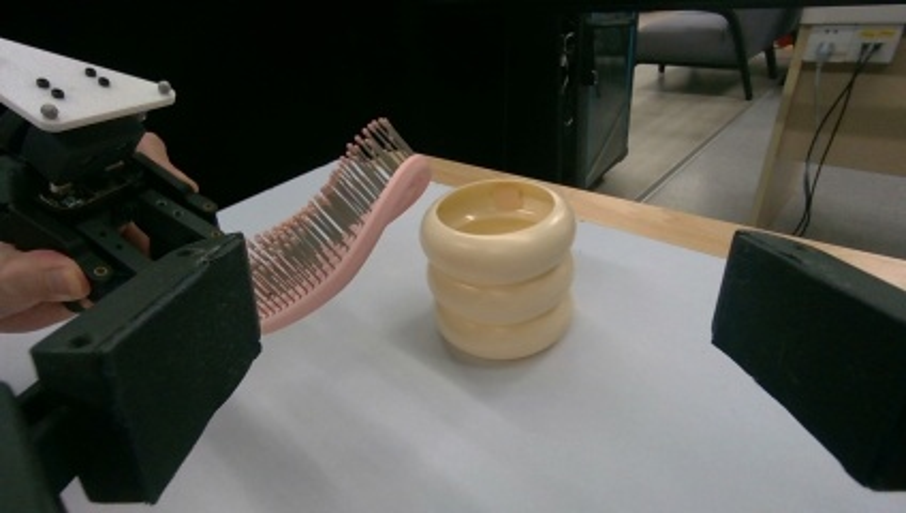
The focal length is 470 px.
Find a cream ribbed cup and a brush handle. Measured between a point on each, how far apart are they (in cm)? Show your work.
Cream ribbed cup: at (507, 293), depth ~ 29.3 cm
Brush handle: at (411, 178), depth ~ 18.1 cm
Difference across the image ~ 7.4 cm
Depth difference = 29.3 - 18.1 = 11.2 cm
Distance = sqrt(difference across the image**2 + depth difference**2) = sqrt(7.4**2 + 11.2**2) = 13.4 cm
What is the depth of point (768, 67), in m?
3.253
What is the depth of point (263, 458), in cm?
28.2
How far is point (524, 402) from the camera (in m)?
0.294
